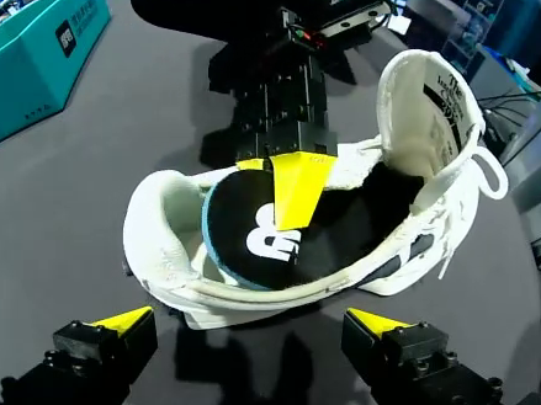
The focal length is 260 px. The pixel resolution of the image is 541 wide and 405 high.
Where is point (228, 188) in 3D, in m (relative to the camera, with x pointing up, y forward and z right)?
(0.007, 0.122, -0.020)

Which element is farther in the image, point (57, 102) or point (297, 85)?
point (57, 102)

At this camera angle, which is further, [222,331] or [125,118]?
[125,118]

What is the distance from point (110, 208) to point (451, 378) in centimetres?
25.8

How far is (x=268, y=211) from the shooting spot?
0.412ft

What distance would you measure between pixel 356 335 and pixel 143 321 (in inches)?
3.32

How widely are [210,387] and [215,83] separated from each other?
220 mm

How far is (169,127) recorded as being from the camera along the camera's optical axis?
25.4 centimetres

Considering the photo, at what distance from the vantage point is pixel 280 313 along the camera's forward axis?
18.1cm

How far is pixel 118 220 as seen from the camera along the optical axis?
20.2cm

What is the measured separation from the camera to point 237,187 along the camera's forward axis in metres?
0.124

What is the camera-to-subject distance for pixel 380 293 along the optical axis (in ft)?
0.600

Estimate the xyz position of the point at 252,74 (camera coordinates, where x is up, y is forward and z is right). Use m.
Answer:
(0.074, 0.137, -0.010)

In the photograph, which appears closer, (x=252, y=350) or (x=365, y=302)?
(x=252, y=350)

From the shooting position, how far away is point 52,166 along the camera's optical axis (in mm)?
222

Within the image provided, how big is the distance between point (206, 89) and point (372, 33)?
372 millimetres

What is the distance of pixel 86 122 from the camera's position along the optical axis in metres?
0.254

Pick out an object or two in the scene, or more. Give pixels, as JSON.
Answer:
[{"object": "heel collar", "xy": [165, 239]}]
